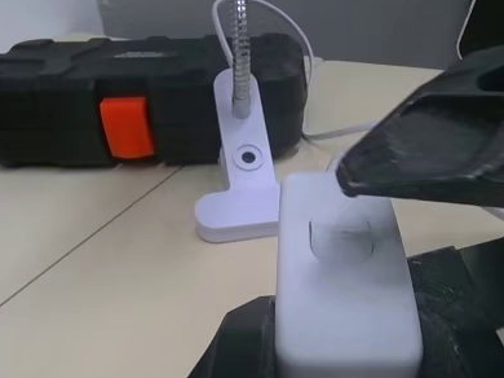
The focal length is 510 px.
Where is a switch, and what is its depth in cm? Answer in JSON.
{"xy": [340, 291], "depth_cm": 8.5}
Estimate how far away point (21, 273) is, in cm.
28.0
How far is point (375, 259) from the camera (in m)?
0.090
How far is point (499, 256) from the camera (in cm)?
14.6
